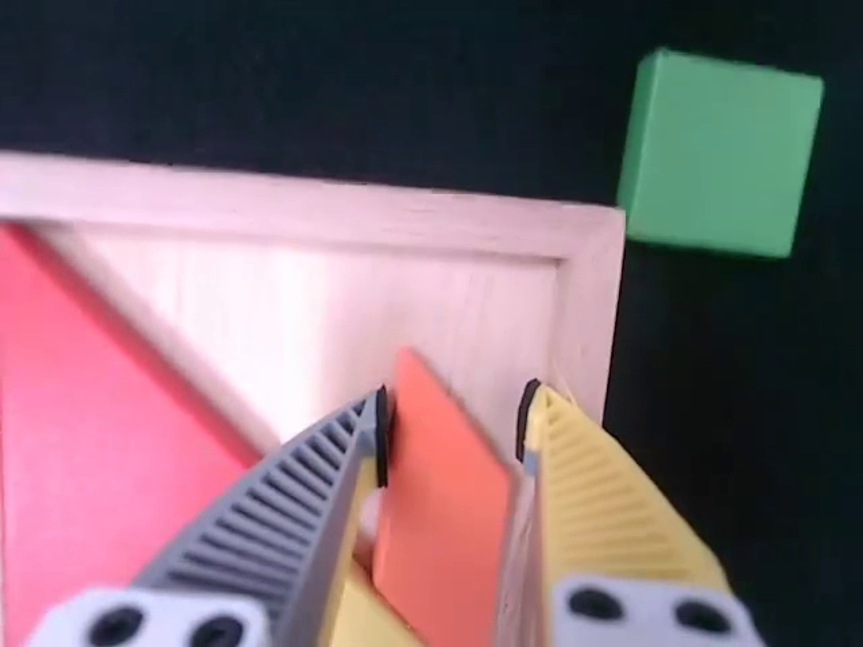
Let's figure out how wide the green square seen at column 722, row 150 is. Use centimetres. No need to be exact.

4 cm

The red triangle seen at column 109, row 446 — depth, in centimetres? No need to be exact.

12 cm

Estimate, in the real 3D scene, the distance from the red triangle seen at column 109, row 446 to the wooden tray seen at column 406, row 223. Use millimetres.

75 mm

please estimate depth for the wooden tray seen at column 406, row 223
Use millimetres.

123 mm

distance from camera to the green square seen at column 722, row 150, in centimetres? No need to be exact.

12 cm

